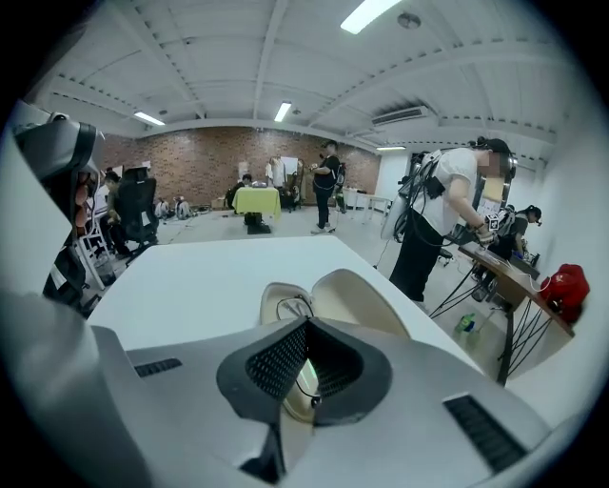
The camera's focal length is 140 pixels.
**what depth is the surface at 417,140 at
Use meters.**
Close to 3.181 m.

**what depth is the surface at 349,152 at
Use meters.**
Close to 4.757 m.

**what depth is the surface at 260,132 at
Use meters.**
Close to 3.664 m.

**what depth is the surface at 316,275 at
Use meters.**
Close to 0.299 m.

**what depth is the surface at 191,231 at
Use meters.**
Close to 2.356 m.

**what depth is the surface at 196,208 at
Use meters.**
Close to 3.564 m.

